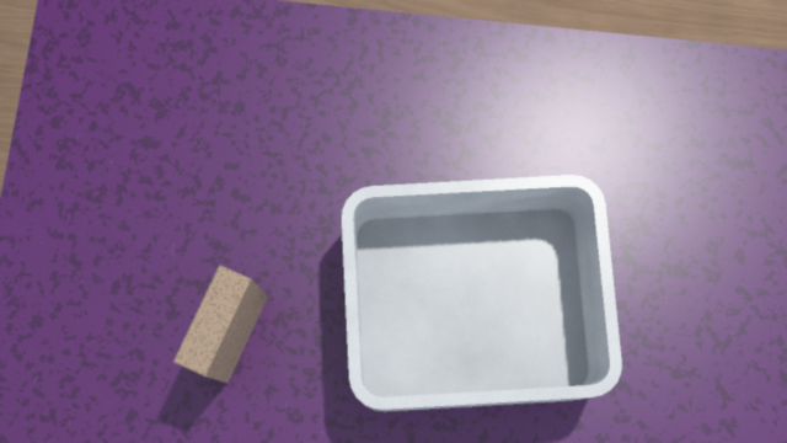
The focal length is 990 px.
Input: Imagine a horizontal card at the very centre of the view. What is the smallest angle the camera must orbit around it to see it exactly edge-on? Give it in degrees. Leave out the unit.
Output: 78
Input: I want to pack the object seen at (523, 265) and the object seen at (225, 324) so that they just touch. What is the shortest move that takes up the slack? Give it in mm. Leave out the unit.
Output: 49
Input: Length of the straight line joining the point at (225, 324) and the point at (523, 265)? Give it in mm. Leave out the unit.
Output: 188
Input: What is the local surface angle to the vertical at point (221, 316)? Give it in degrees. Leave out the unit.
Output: 90
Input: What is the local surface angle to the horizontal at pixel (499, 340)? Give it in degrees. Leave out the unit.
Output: 0
